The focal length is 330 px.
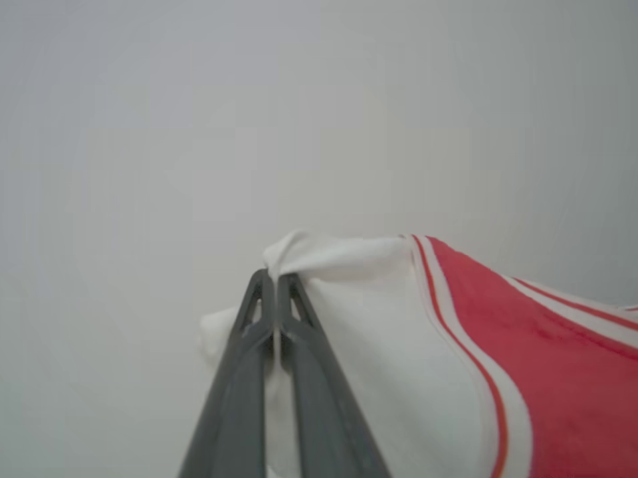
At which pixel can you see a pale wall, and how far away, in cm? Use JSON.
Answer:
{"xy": [51, 166], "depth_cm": 27.2}

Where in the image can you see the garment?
[551, 399]

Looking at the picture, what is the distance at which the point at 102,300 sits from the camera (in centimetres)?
30.0

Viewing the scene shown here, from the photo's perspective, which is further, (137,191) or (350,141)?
(350,141)

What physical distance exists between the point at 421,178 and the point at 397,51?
0.14 meters

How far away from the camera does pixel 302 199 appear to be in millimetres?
349

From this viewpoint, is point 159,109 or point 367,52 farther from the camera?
point 367,52

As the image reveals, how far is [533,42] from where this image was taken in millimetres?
378

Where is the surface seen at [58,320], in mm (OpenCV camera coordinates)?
(-256, 81, 289)

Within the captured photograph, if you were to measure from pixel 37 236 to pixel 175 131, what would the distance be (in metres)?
0.17

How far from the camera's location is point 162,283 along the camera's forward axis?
0.32m

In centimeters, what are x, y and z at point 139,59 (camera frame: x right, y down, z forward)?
(-17.1, -17.3, 28.5)

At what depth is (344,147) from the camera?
353 mm

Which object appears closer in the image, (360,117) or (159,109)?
(159,109)

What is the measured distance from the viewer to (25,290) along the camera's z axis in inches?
10.87

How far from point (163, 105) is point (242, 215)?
132mm

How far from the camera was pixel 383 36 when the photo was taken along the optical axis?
346 millimetres

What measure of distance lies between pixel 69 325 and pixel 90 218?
110 mm

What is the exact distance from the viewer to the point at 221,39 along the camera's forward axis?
30.5 cm
